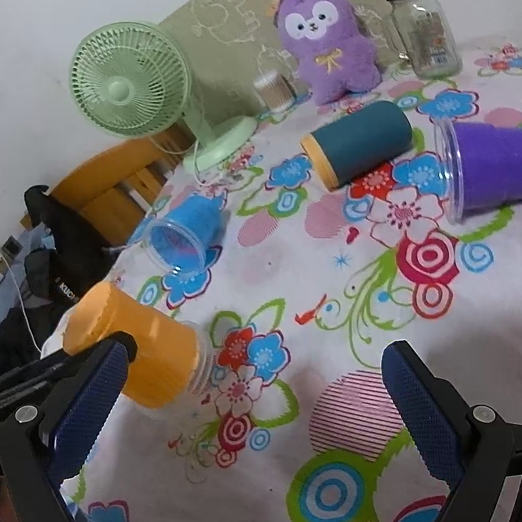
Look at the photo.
The blue cup at (195, 220) and the purple cup at (491, 166): which is further from the camera?
blue cup
Is the blue cup at (195, 220)'s width bigger than 0.03 m? Yes or no?
yes
Need to know how long the blue cup at (195, 220) is before moving on. Give it in m. Number only.
0.098
Camera-to-green fan at (129, 71) range? Give it in m. Number only.
0.429
